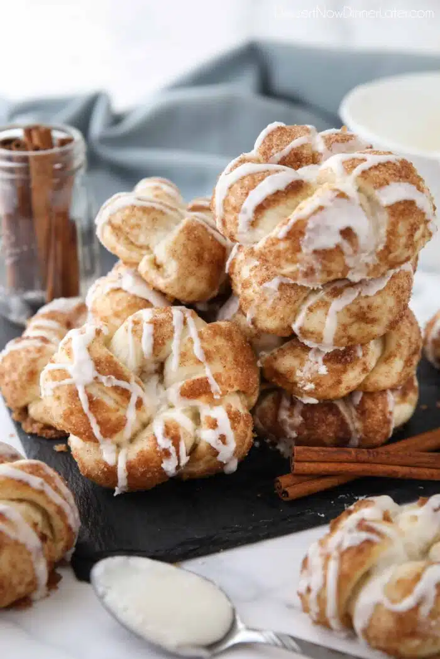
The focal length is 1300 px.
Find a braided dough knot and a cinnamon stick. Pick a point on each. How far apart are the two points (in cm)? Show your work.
Braided dough knot: at (154, 398), depth ≈ 62.1 cm
Cinnamon stick: at (40, 189), depth ≈ 77.9 cm
Difference in the image plane ≈ 13.9 cm
Depth difference = 77.9 - 62.1 = 15.8 cm
Total distance = √(difference in the image plane² + depth difference²) = √(13.9² + 15.8²) = 21.0 cm
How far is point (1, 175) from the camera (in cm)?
77.0
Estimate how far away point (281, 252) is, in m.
0.569
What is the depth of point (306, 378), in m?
0.623
